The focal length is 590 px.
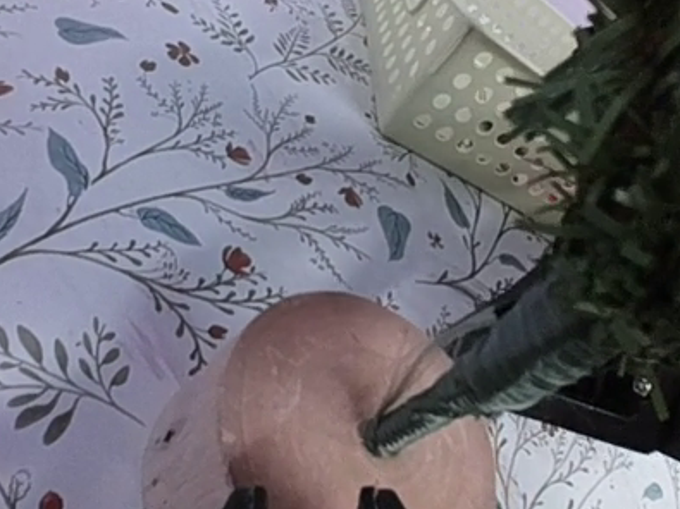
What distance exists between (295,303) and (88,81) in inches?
5.34

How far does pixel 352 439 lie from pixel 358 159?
0.599 feet

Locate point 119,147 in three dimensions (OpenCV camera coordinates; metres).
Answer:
(-0.078, -0.037, 0.194)

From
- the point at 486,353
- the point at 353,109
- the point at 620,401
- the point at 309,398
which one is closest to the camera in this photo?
the point at 486,353

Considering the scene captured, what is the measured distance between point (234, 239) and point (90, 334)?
68 mm

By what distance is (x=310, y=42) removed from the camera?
0.32 m

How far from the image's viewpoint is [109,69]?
0.698 ft

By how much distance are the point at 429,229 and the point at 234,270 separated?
0.391ft

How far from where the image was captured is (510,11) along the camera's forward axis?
0.42 m

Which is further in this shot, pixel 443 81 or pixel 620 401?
pixel 443 81

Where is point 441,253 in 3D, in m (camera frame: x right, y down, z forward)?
(0.048, 0.000, 0.277)

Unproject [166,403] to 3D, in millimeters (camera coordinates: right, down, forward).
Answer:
(-47, 41, 152)

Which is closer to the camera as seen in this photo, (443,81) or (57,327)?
(57,327)

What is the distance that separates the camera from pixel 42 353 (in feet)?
0.45

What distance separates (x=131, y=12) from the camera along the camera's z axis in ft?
0.79

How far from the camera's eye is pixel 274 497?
0.340 feet

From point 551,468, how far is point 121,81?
24.2 centimetres

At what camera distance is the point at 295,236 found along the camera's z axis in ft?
0.73

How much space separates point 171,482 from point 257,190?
129mm

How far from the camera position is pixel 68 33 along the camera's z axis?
20.9cm

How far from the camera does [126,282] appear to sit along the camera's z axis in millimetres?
167

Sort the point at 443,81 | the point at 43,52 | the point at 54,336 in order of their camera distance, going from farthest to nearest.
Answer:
the point at 443,81 > the point at 43,52 > the point at 54,336

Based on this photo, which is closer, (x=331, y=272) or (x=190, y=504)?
(x=190, y=504)
